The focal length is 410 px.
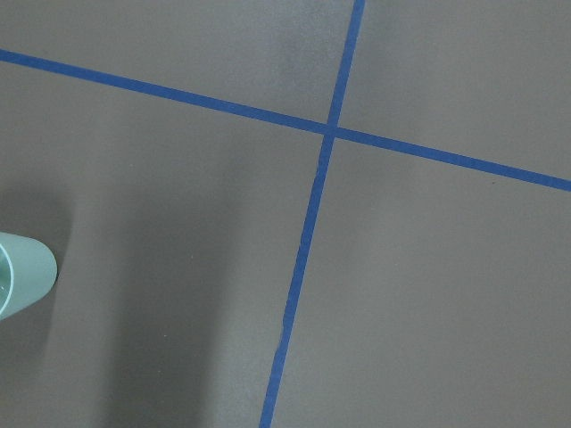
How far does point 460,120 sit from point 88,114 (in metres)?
0.343

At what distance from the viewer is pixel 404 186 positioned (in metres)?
0.381

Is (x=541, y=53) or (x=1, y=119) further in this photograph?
(x=541, y=53)

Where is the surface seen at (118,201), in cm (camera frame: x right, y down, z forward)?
(-15.0, -1.0, 36.9)

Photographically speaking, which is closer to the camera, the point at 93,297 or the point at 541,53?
the point at 93,297

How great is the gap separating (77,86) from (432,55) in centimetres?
32.9

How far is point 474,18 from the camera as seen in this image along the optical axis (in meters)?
0.391

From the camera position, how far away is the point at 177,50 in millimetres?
378

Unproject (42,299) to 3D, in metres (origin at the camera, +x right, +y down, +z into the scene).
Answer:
(-0.215, 0.077, 0.362)

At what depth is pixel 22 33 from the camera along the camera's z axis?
14.68 inches

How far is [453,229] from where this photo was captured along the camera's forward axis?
0.382 meters

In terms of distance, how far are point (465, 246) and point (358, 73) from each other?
189 mm

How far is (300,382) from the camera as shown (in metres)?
0.369

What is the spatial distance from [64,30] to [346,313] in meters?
0.364

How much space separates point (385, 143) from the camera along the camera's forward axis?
1.255 feet

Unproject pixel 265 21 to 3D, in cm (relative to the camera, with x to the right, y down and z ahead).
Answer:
(-1.9, -17.8, 38.3)

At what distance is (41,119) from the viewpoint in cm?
37.0

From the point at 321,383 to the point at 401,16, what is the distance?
349 millimetres

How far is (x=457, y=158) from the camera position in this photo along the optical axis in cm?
38.4

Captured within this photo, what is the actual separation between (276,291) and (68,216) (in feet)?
0.647
